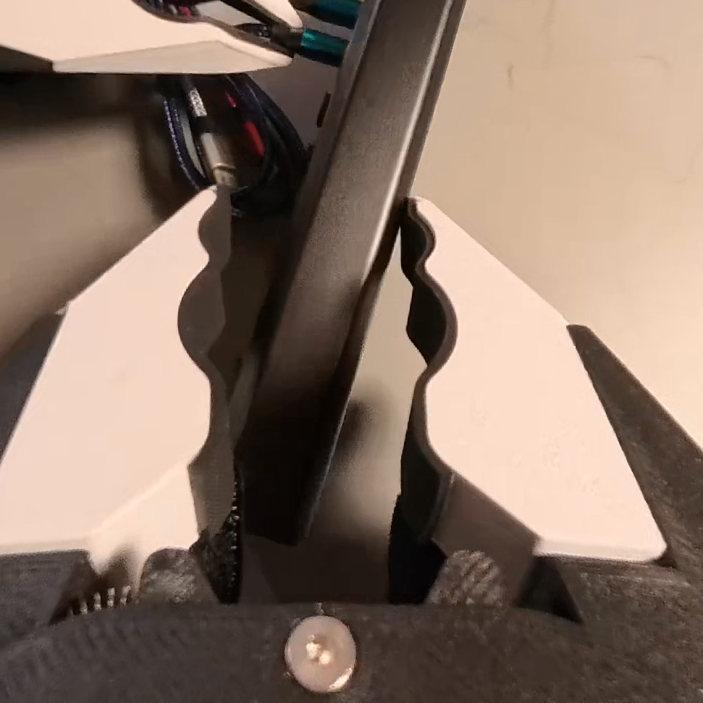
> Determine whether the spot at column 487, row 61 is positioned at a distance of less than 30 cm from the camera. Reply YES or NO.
YES
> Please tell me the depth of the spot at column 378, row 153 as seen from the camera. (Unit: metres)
I'd estimate 0.126 m.
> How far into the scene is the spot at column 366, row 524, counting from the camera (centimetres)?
Approximately 17.0 cm.
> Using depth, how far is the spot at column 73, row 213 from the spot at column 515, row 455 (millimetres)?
Roughly 174 mm in a straight line.
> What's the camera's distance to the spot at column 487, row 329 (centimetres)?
Roughly 9.6 cm from the viewpoint.
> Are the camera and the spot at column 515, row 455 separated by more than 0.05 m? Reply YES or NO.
YES
